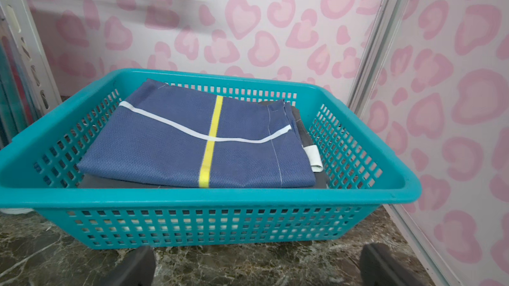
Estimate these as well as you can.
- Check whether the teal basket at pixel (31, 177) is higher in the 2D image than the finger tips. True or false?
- true
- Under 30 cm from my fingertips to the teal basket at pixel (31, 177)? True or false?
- true
